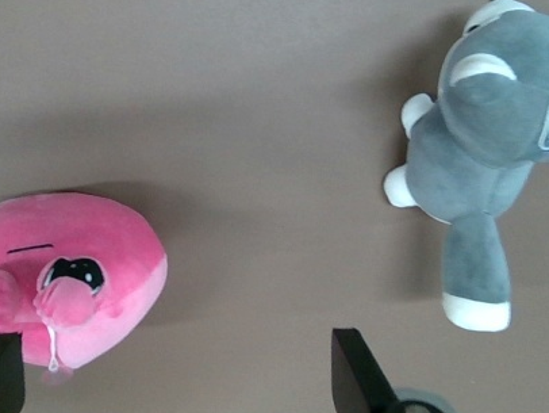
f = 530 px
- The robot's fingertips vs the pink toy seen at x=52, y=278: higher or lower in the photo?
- Lower.
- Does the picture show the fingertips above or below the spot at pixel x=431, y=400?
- Above.
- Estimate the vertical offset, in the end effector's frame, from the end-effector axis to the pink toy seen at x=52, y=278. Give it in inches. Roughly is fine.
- 2 in down.
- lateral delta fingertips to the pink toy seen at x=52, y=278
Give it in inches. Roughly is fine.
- 4 in left.
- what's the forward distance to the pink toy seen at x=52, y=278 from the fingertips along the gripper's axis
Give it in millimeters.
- 186 mm.
